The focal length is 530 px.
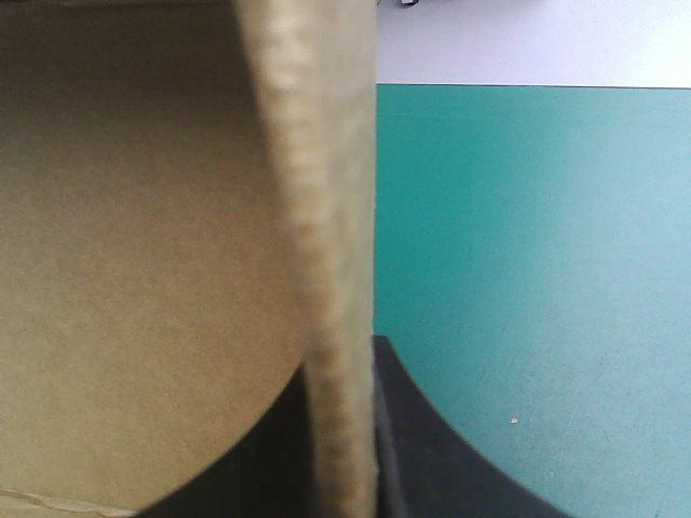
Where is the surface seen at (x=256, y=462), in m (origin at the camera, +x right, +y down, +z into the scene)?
(-0.012, 0.030, 0.071)

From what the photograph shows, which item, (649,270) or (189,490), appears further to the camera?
(649,270)

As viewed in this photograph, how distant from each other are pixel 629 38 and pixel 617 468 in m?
0.455

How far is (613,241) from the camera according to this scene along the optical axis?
0.474 meters

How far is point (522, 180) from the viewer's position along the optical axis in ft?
1.798

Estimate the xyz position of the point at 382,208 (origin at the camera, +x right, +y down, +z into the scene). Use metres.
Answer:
(0.043, -0.028, 0.597)

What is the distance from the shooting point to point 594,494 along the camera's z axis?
1.233 feet

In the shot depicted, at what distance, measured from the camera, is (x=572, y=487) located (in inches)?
15.09

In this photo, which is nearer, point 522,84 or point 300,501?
point 300,501

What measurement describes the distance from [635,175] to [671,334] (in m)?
0.160

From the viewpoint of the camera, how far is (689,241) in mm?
449

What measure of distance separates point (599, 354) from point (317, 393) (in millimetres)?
399

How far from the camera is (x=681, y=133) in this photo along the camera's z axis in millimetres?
510

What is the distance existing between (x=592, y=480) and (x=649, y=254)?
0.193 metres

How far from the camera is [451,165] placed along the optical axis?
595mm

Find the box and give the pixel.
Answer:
[325,216]

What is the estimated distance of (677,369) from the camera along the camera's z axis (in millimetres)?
400
